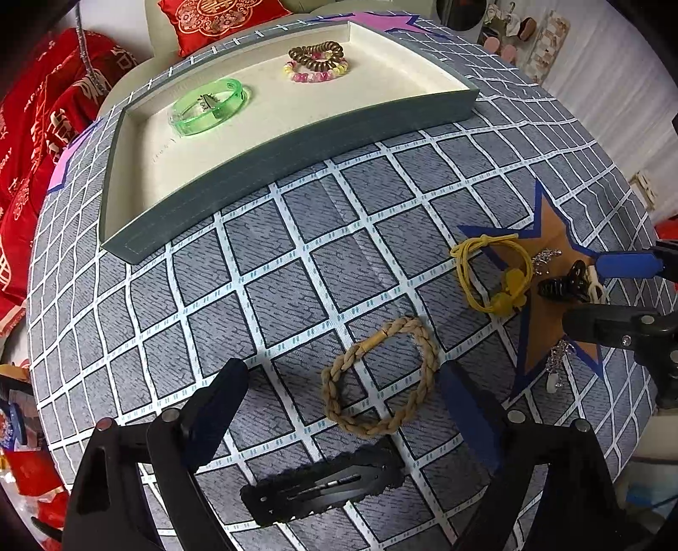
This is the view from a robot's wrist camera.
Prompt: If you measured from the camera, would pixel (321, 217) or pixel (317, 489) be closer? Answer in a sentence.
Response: Of pixel (321, 217) and pixel (317, 489), the one in front from the camera's view is pixel (317, 489).

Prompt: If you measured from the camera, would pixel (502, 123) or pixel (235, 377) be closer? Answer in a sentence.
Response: Of pixel (502, 123) and pixel (235, 377), the one in front from the camera's view is pixel (235, 377).

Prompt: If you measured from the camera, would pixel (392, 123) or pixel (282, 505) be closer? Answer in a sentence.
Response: Of pixel (392, 123) and pixel (282, 505), the one in front from the camera's view is pixel (282, 505).

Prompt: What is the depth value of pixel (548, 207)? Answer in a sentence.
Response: Relative to the camera, pixel (548, 207) sits at a depth of 5.8 inches.

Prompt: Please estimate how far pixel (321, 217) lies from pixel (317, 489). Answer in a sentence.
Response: The direct distance between pixel (321, 217) and pixel (317, 489) works out to 5.7 inches.

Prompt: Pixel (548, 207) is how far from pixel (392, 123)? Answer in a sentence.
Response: Taking depth into account, pixel (392, 123) and pixel (548, 207) are 5.3 inches apart.

